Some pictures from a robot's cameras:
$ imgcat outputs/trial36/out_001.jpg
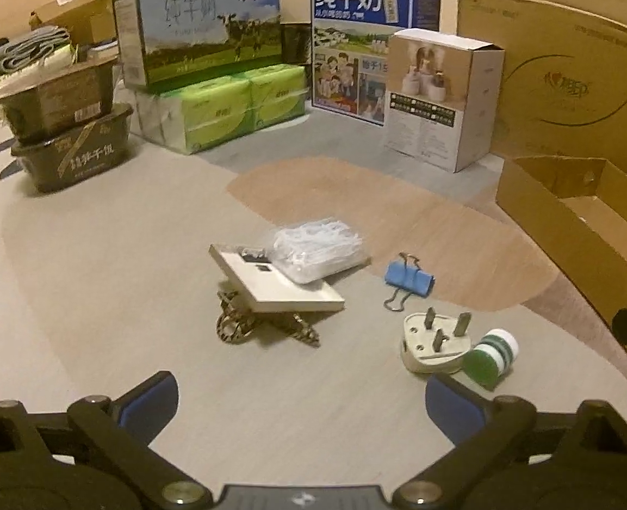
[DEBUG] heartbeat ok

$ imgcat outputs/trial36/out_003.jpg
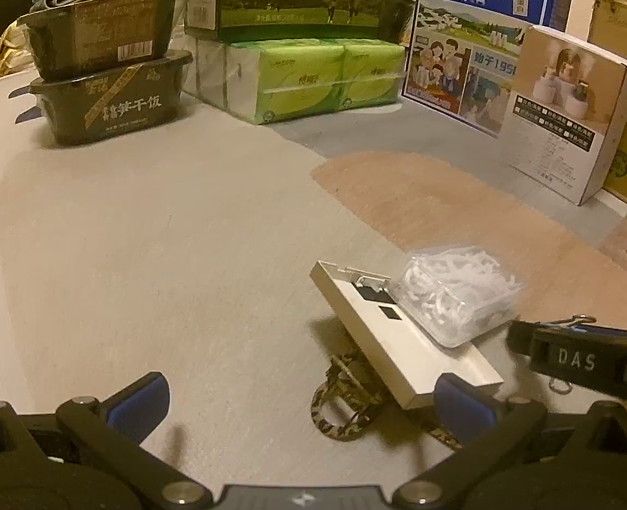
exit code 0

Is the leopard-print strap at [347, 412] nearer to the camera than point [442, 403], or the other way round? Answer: point [442, 403]
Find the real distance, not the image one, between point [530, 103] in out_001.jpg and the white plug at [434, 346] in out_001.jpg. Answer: 47.0 centimetres
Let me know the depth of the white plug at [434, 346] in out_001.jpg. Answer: 27.3 centimetres
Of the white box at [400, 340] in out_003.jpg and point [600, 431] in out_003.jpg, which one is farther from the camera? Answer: the white box at [400, 340] in out_003.jpg
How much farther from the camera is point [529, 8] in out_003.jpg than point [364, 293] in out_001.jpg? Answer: 6.4 centimetres
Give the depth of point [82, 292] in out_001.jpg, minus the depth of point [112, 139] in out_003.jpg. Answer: -7.2 centimetres
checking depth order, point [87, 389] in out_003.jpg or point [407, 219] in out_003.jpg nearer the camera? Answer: point [87, 389] in out_003.jpg
